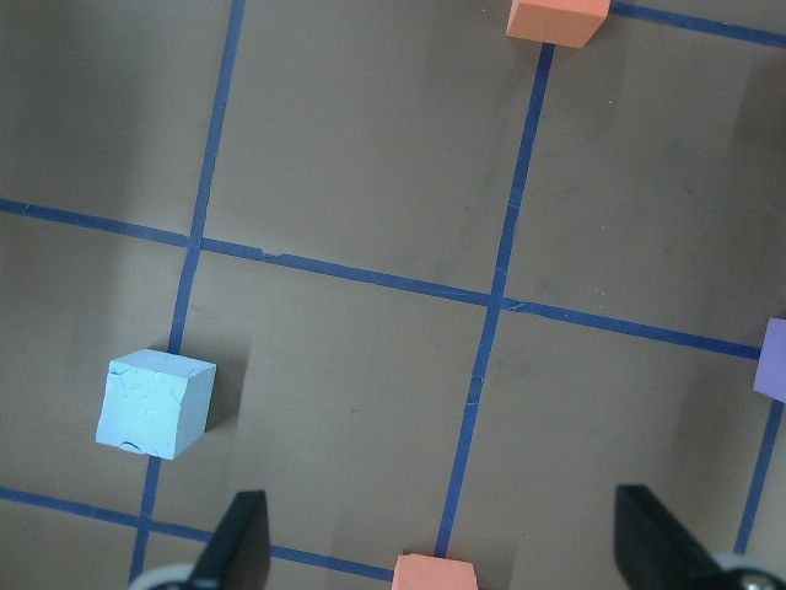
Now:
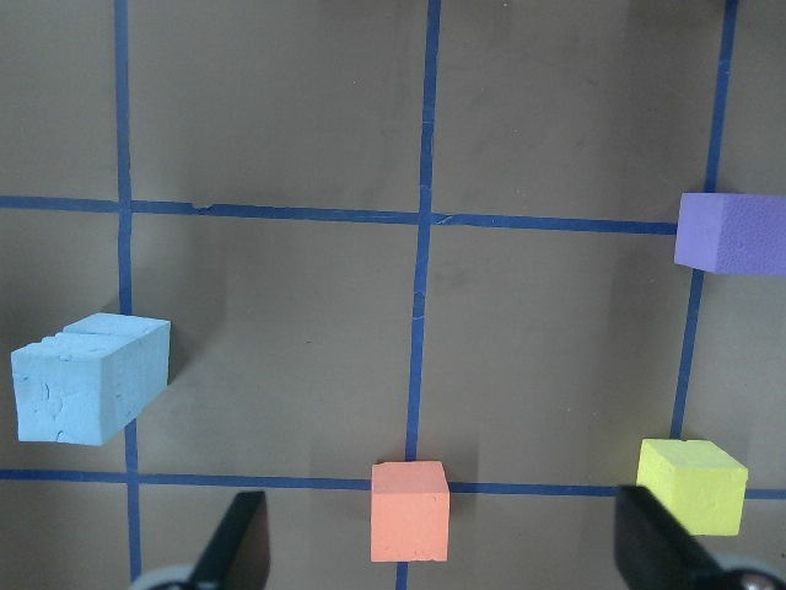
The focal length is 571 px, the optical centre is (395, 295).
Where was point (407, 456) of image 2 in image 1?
[436, 552]
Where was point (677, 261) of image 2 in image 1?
[756, 388]
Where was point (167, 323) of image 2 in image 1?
[213, 367]
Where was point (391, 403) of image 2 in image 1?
[428, 490]
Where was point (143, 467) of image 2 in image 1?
[157, 514]
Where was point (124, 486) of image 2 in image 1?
[134, 530]
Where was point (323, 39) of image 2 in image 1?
[421, 110]
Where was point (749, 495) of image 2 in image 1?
out of view
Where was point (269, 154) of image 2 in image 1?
[348, 213]
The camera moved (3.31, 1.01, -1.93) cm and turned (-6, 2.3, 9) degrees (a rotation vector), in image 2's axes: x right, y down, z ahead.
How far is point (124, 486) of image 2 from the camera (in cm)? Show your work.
In image 1: (134, 530)
Lens distortion: small
Without the rotation = (134, 530) rotated by (6, -2.3, -9) degrees = (152, 505)
Disparity in x = 152 - 124 = 28 px
Pixels from centre = 152 - 395 = -243 px
Depth = (focal length · move right - pixels from centre · move ahead) / disparity = (571 · 3.31 - (-243) · (-1.93)) / 28 = (1890.01 - 468.99) / 28 = 1421.02 / 28 = 50.8 cm
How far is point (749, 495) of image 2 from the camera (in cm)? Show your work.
In image 1: out of view, so can't triangulate
Estimated depth ≈ 52.5 cm
